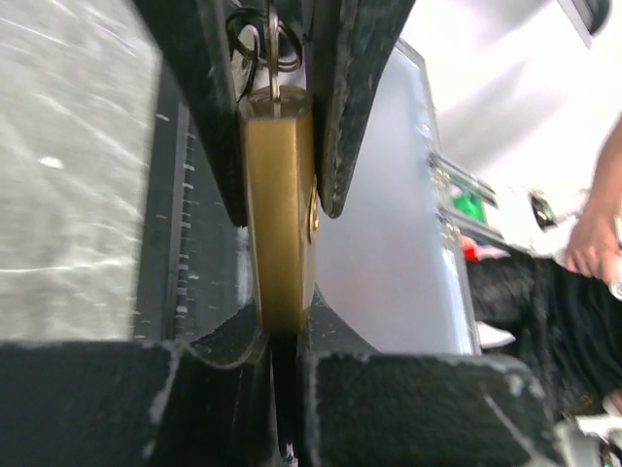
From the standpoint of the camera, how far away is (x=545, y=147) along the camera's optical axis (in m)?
1.462

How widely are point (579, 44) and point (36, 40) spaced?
3.993 feet

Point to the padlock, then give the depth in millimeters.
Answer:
(280,224), 81 millimeters

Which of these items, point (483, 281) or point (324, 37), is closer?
point (324, 37)

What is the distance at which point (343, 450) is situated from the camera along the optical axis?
0.096 feet

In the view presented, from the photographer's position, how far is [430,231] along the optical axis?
69.1 centimetres

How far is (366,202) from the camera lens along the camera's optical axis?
57.7cm

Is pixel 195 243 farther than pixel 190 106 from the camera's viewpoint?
Yes

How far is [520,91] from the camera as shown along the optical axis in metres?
1.153

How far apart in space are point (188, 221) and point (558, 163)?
173.4 centimetres

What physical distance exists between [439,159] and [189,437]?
799mm

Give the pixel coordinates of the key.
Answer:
(275, 53)

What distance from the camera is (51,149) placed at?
0.989 feet

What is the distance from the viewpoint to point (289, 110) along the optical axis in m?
0.079

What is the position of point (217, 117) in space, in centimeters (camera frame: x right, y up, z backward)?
(-1.7, 2.2, -7.0)

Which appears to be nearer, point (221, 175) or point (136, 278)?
point (221, 175)

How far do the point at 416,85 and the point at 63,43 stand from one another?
70.2cm

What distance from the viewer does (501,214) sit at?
2.960 feet

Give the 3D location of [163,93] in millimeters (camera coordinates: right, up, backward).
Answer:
(-150, 146, -389)
